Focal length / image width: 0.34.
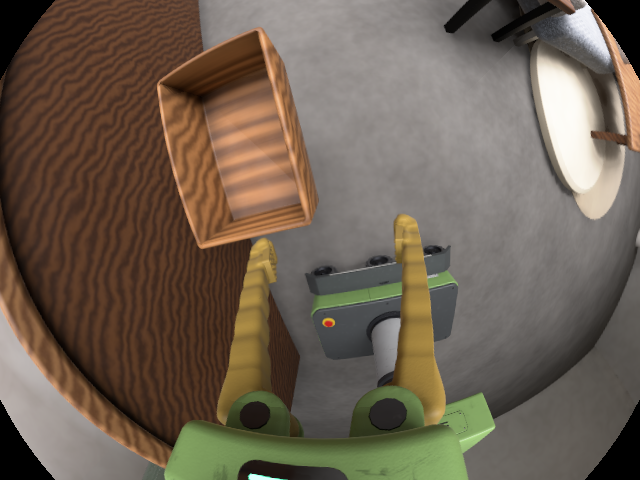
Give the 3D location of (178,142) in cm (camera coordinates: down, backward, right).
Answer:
(-14.7, -25.2, -21.3)

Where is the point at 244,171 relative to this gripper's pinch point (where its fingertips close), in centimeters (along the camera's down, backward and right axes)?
(-12.5, -19.0, -14.8)

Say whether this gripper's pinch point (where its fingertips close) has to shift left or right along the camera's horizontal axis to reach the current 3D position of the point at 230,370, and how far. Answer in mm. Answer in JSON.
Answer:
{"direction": "left", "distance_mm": 42}

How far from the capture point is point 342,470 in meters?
0.02

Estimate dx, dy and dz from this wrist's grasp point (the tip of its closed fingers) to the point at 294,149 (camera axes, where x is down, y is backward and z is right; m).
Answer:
(-0.107, -0.065, -0.041)

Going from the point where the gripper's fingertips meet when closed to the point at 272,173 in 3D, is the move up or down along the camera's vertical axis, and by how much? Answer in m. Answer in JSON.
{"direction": "up", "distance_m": 0.117}

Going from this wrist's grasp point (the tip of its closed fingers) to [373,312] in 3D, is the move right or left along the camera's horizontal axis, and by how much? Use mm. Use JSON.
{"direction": "right", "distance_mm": 188}

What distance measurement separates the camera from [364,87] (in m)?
0.67

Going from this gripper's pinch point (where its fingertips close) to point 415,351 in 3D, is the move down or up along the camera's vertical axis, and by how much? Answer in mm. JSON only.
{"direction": "down", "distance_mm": 35}

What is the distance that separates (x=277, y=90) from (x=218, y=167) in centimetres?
21.4

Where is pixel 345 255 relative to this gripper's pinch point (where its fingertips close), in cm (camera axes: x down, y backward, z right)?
(6.8, -76.5, 10.1)

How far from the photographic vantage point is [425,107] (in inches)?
26.63

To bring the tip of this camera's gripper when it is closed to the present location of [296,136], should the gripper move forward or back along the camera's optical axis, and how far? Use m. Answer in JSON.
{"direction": "forward", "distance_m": 0.097}

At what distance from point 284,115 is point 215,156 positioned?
0.679ft

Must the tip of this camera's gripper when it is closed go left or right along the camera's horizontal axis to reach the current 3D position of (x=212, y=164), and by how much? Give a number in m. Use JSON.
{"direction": "left", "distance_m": 0.208}

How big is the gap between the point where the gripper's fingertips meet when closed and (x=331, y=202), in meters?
0.70

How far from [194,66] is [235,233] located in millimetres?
264

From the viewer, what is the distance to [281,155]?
13.75 inches

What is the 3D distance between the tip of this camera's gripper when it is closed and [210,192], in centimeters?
26.7

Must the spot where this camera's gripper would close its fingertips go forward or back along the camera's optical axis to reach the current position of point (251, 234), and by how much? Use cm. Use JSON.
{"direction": "forward", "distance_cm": 10.2}
